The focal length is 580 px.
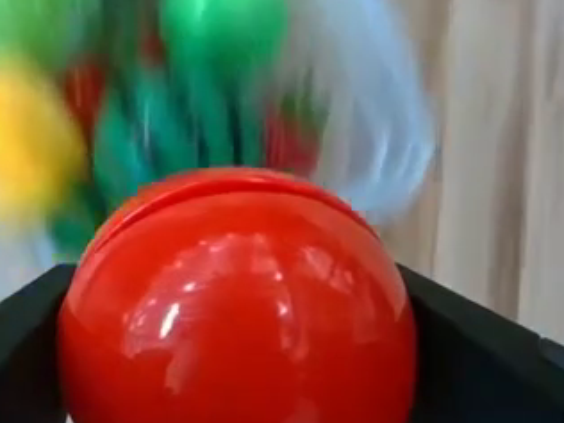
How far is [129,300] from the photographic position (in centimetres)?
7.3

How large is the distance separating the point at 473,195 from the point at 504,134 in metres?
0.03

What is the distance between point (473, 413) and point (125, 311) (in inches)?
1.85

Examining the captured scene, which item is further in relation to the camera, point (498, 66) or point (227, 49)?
point (498, 66)

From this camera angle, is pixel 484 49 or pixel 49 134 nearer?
pixel 49 134

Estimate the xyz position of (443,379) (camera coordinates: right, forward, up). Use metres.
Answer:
(0.022, 0.086, -0.023)

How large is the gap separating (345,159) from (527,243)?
0.10m

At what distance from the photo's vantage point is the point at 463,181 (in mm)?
280

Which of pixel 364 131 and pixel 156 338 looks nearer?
pixel 156 338

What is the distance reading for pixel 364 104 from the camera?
0.869ft

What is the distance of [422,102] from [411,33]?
0.105ft

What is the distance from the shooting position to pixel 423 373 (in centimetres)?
9.1

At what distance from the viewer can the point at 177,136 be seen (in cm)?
19.7

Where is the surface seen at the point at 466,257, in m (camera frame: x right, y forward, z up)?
(0.082, 0.281, -0.021)

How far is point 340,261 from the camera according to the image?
0.259ft

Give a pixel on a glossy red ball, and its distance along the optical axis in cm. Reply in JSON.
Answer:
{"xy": [232, 336], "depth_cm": 7.2}

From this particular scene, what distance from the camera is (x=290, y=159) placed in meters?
0.23

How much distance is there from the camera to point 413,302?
9.4cm
